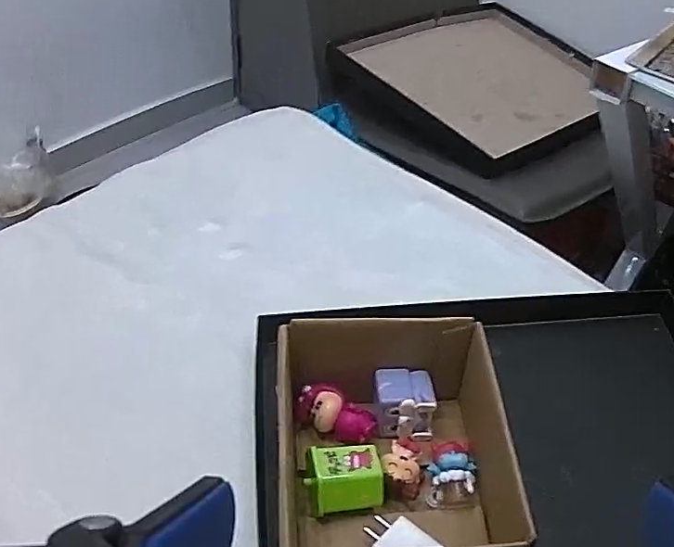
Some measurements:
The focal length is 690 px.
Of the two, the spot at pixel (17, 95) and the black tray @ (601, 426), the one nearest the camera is the black tray @ (601, 426).
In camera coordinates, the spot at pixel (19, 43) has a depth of 1.425 m.
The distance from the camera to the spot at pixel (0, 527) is 0.465 m.
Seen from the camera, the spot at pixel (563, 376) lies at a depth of 0.570 m.
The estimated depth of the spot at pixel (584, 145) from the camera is 0.926 m.
